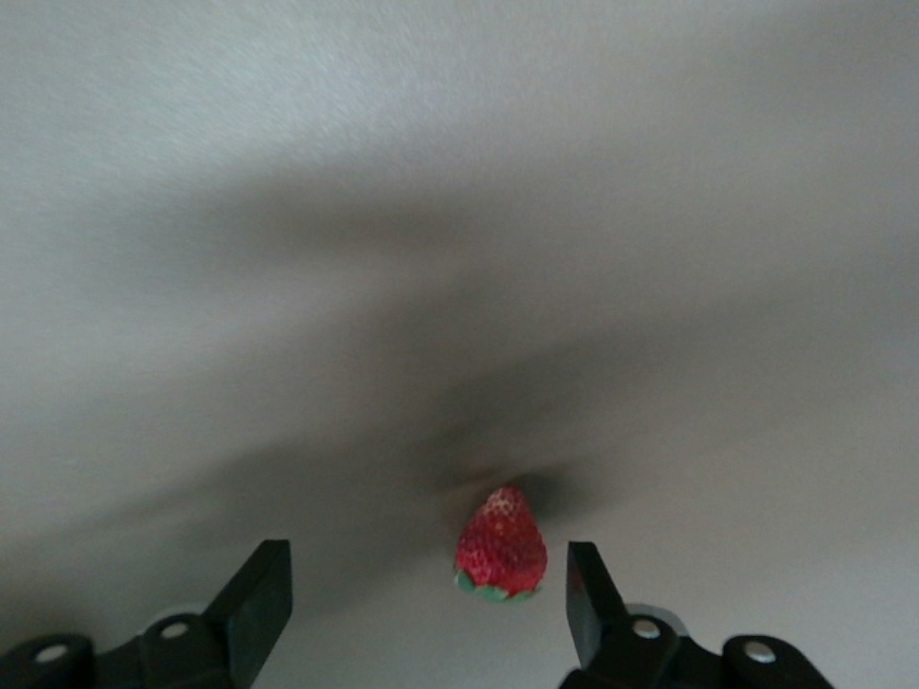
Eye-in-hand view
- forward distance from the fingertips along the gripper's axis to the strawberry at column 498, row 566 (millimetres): 8
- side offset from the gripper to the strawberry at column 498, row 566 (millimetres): 21 to the right
